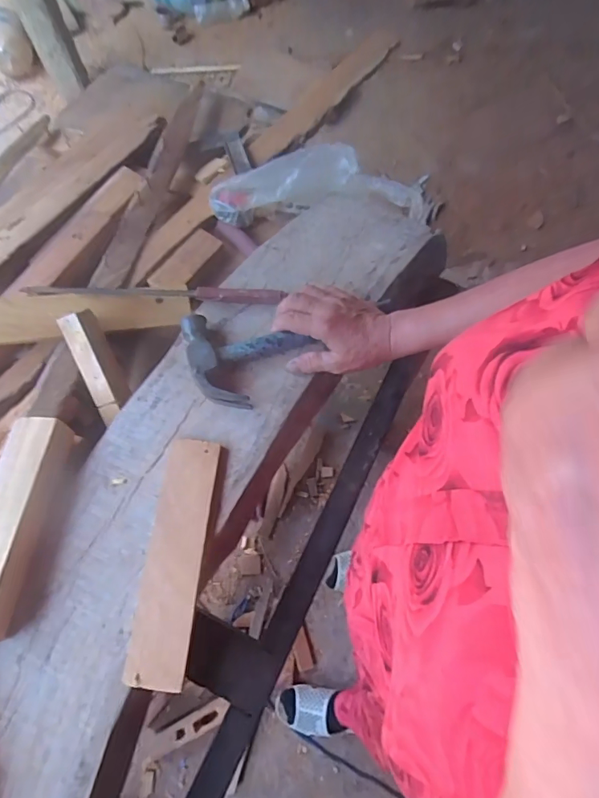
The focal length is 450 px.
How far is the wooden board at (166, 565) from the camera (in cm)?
41.1
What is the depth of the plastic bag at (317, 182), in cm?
61.6
